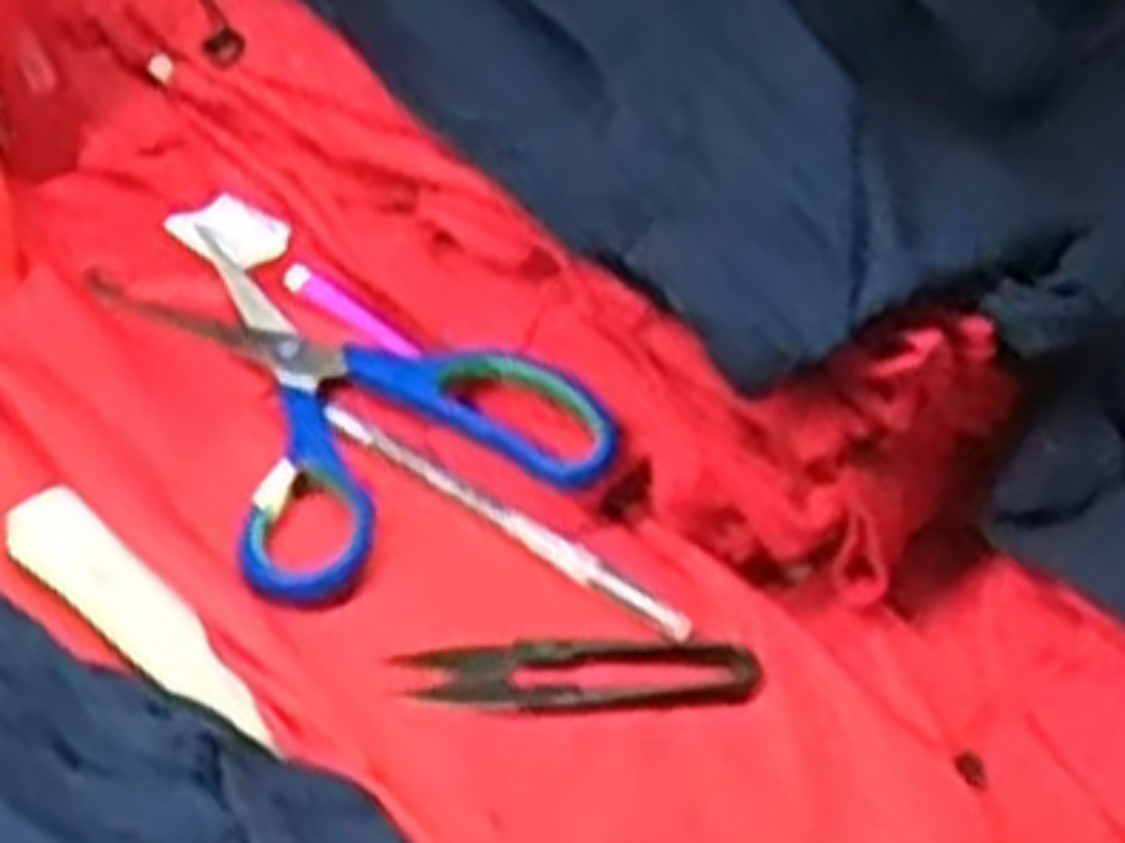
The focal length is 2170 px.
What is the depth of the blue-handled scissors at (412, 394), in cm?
67.1
